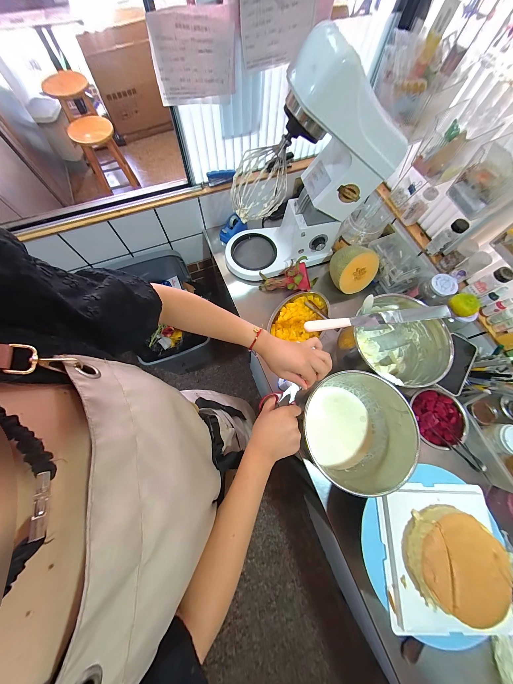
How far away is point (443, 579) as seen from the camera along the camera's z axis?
1.221 ft

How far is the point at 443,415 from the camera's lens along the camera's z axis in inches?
23.48

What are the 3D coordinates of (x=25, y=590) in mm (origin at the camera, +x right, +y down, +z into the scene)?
(-128, 138, 121)

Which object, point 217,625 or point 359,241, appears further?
point 359,241

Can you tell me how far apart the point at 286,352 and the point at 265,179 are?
0.460 metres

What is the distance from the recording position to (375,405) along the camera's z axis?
56.1 cm

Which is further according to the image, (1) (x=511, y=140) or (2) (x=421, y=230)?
(2) (x=421, y=230)

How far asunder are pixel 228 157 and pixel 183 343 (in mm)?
717

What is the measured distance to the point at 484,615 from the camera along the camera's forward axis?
14.12 inches

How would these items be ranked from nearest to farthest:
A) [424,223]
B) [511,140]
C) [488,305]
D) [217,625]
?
[217,625]
[511,140]
[488,305]
[424,223]

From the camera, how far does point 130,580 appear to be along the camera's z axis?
14.8 cm

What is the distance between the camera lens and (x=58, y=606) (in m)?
0.127

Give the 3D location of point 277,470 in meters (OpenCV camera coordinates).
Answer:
(0.115, 0.690, 1.172)

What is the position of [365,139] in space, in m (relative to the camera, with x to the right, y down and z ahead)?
(0.236, -0.438, 0.472)

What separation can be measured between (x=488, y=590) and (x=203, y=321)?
2.219ft

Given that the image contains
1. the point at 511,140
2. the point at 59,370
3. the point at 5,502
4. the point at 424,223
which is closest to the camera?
the point at 5,502

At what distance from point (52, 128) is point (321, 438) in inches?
104.91

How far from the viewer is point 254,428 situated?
1.313ft

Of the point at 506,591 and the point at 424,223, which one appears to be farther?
the point at 424,223

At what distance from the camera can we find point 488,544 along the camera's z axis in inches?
15.69

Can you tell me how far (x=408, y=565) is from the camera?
16.18 inches

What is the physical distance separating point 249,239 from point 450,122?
2.013ft

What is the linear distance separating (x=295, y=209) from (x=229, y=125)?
0.294 m
